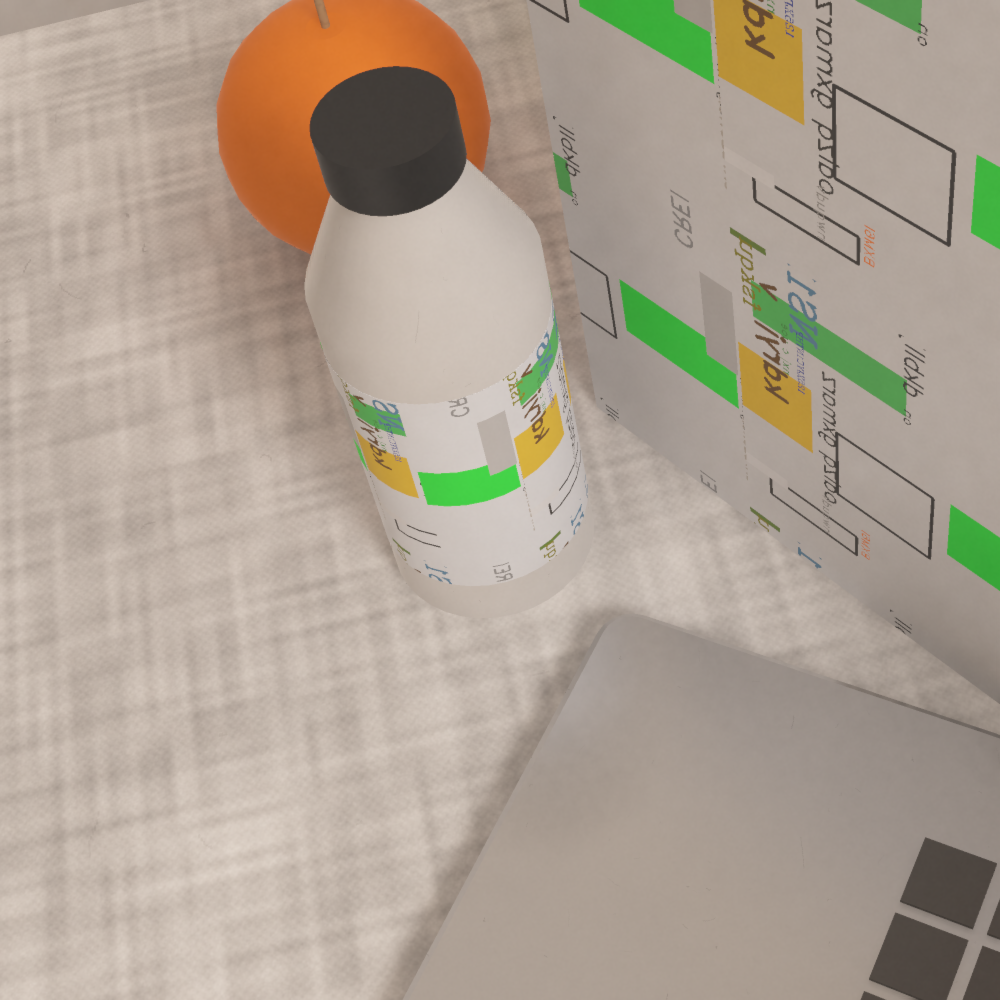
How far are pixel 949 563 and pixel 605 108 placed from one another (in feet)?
0.411

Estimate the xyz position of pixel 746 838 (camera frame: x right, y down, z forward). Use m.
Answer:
(0.055, 0.075, 0.412)

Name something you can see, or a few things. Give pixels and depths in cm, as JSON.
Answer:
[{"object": "bottle", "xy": [445, 351], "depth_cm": 39.0}]

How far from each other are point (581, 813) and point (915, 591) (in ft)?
0.306

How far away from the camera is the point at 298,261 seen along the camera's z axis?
1.829ft

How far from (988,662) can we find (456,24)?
0.298m

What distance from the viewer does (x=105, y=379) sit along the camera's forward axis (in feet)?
1.774

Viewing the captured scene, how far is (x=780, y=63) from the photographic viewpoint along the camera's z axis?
1.114 ft

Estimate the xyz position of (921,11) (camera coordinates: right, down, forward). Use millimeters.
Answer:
(68, -79, 301)

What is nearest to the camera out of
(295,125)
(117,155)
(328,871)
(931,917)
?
(931,917)

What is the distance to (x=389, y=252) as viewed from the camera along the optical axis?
38.0 cm

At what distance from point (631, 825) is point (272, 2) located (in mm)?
343

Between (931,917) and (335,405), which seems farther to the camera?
(335,405)

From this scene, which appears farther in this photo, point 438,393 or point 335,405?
point 335,405

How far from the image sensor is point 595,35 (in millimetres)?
383

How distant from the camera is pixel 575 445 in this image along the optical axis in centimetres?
45.0

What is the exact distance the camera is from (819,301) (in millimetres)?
382

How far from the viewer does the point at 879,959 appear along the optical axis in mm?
390
